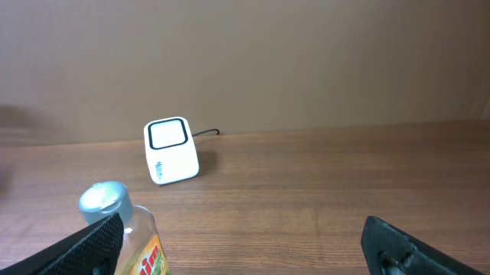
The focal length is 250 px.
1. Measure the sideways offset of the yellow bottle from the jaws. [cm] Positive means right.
-9.4
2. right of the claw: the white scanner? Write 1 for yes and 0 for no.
0
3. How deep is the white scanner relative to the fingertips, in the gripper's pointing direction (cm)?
31.8
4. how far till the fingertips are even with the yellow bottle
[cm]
6.2
